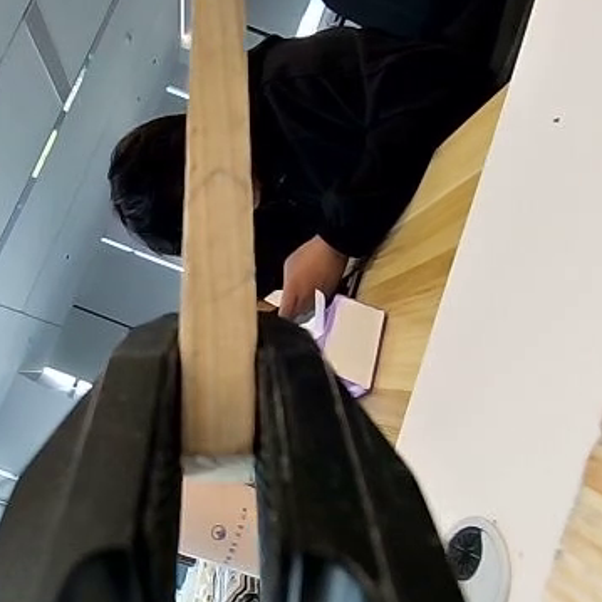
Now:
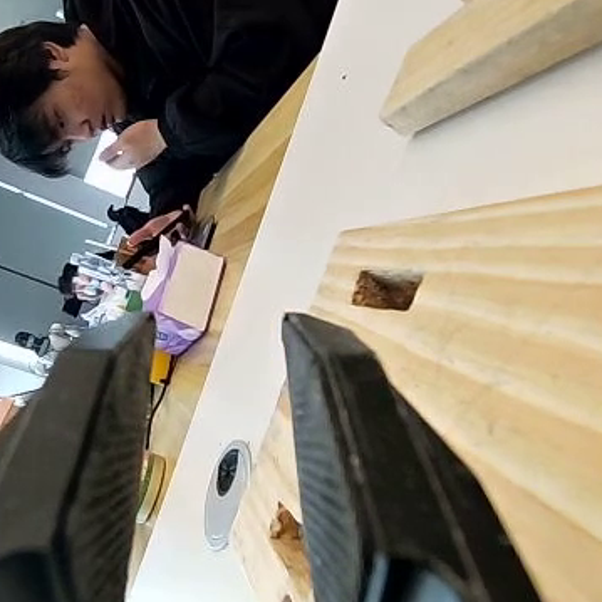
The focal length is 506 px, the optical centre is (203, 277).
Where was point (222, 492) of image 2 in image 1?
[464, 574]
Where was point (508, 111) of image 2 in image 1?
out of view
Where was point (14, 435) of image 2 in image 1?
on the gripper
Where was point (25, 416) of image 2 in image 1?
on the gripper
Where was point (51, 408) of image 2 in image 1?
on the gripper
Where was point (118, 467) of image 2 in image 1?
on the gripper
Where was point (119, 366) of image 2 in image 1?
on the gripper
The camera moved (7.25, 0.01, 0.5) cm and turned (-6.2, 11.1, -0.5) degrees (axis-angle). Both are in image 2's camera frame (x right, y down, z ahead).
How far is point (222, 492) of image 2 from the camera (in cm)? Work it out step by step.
Match in image 1: (464, 574)
Lens distortion: small
With the camera's turn undone = (464, 574) rotated by (6.2, -11.1, 0.5) degrees = (338, 488)
Disparity in x = 338 - 222 = 116 px
Pixels from centre = 338 - 203 = 135 px
Depth = (focal length · move right - pixels from centre · move ahead) / disparity = (506 · 7.25 - 135 · 0.5) / 116 = (3668.5 - 67.5) / 116 = 3601 / 116 = 31.0 cm
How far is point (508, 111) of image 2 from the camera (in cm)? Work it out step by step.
Match in image 1: out of view, so can't triangulate
Estimated depth ≈ 18.7 cm
